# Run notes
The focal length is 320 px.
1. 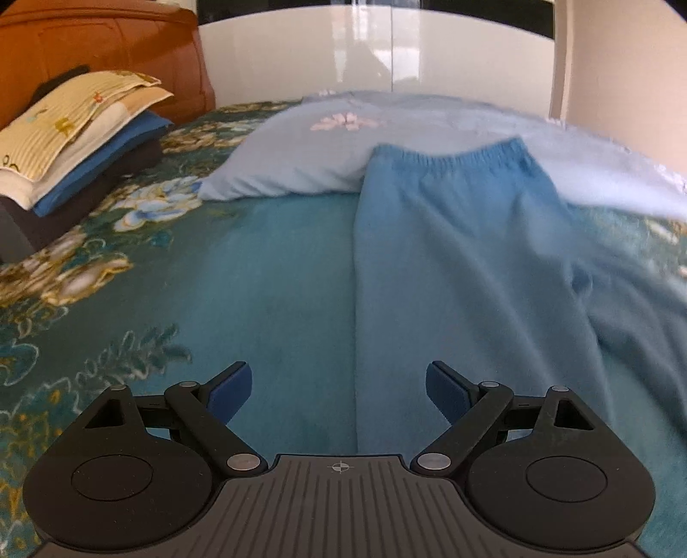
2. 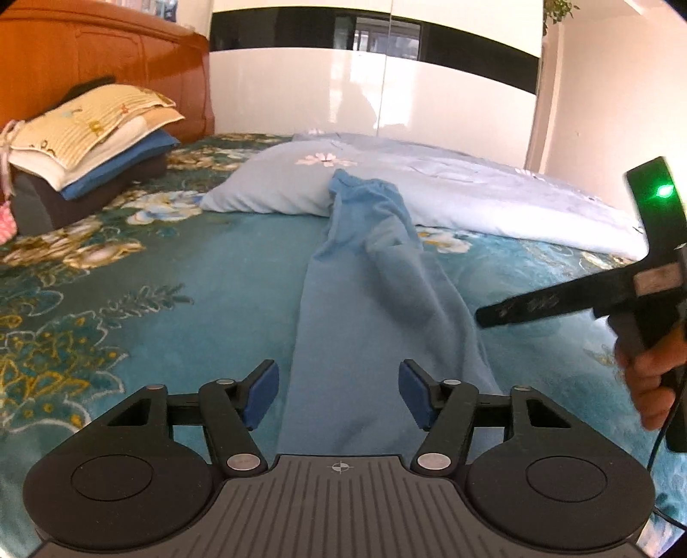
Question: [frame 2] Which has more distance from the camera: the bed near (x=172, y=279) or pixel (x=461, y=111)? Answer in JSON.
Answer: {"value": "pixel (x=461, y=111)"}

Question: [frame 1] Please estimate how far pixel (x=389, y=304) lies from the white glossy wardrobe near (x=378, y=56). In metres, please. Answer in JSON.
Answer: {"value_m": 1.713}

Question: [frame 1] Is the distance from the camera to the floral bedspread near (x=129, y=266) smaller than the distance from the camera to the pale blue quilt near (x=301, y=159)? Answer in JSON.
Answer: {"value": true}

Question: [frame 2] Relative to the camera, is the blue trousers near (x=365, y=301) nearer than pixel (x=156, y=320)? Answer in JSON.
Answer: {"value": false}

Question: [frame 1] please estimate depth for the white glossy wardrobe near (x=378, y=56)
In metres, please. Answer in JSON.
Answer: {"value_m": 1.361}

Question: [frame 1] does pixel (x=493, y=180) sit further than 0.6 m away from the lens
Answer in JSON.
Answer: {"value": false}

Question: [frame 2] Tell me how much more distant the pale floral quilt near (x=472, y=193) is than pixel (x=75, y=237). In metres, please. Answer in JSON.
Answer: {"value_m": 0.149}

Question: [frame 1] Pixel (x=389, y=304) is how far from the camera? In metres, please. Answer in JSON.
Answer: {"value_m": 0.230}

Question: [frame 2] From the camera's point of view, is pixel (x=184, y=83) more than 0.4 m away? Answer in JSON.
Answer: {"value": true}

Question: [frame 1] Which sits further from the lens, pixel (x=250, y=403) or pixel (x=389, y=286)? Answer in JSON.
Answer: {"value": "pixel (x=389, y=286)"}

